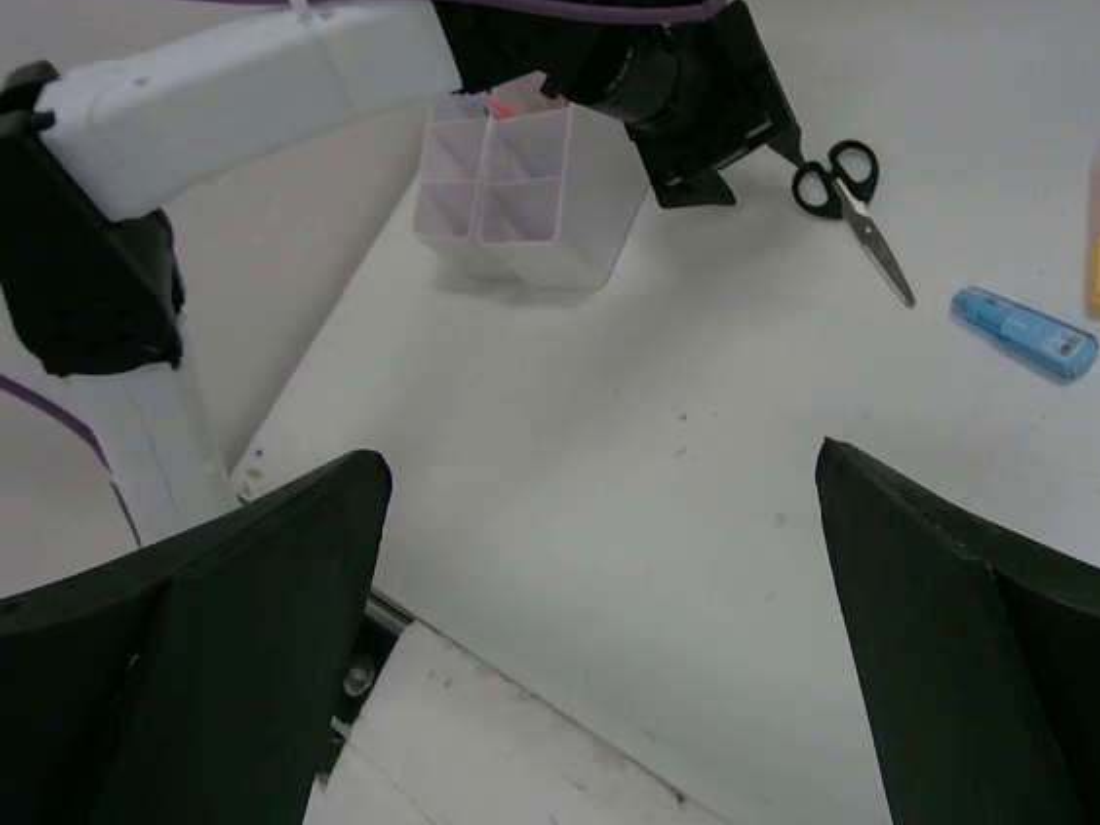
I want to know how far the black-handled scissors is from the camera. Measure in m. Answer in a sentence. Its depth is about 0.550 m.
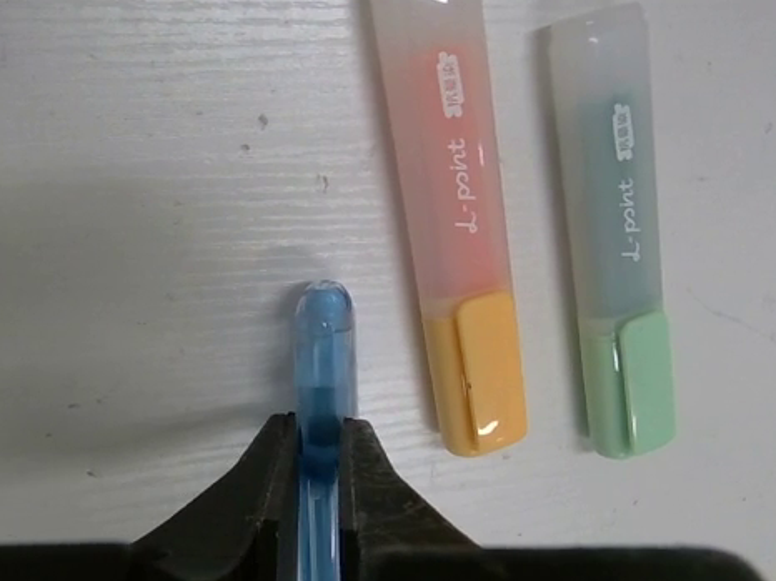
I want to know how far the green marker located at [600, 54] is from the camera. Measure in m. Answer in a sentence. Its depth is about 0.146 m.
